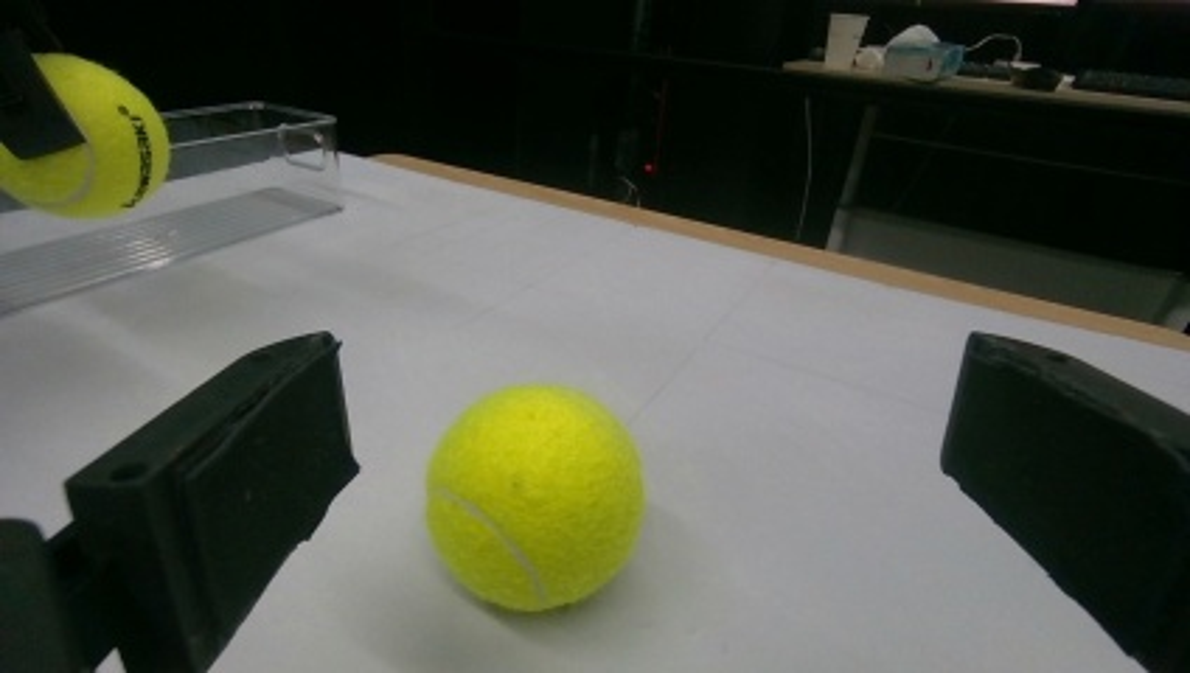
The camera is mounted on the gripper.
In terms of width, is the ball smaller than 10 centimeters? Yes.
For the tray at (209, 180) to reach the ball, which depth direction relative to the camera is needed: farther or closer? closer
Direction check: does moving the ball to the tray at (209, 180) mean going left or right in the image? left
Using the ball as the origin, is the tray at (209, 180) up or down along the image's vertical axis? up
